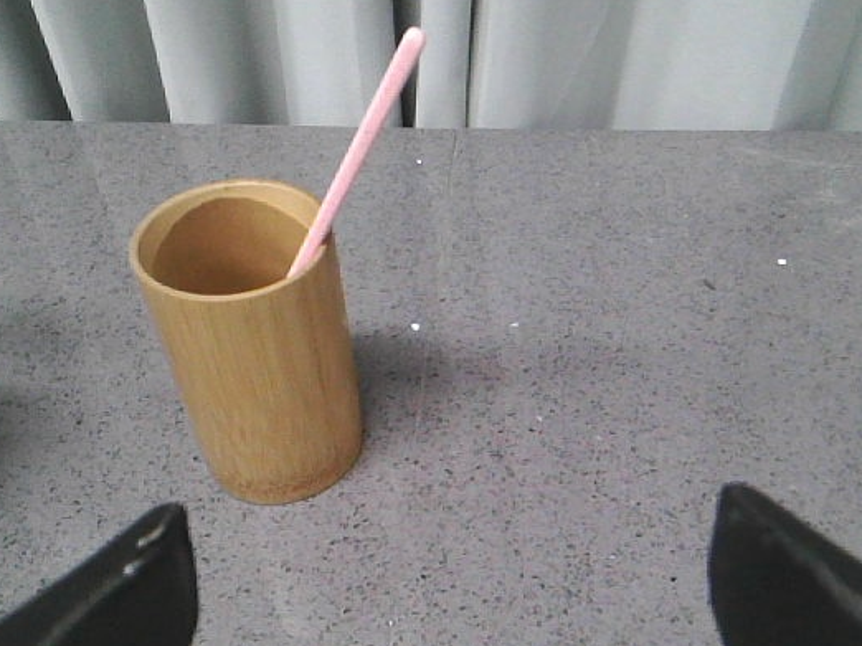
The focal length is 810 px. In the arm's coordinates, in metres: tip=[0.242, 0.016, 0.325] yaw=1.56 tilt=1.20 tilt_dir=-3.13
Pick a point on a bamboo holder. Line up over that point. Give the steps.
Bamboo holder: at (256, 354)
Spot straight below the gripper: below the picture
Offset right in the picture ≈ -0.085 m
Offset up in the picture ≈ 0.162 m
Picture right, in the arm's axes = (cos(yaw), sin(yaw)) = (cos(1.56), sin(1.56)) = (0.011, 1.000)
Picture up, in the arm's axes = (-sin(yaw), cos(yaw)) = (-1.000, 0.011)
Move = offset right × picture right + offset up × picture up = -0.085 × (0.011, 1.000) + 0.162 × (-1.000, 0.011) = (-0.163, -0.083) m
Goal = tip + move = (0.242, 0.016) + (-0.163, -0.083) = (0.079, -0.067) m
Distance to move = √((-0.163)² + (-0.083)²) = 0.183 m
Lined up before moving (within 0.02 m)? 0.183 ≥ 0.02, so no
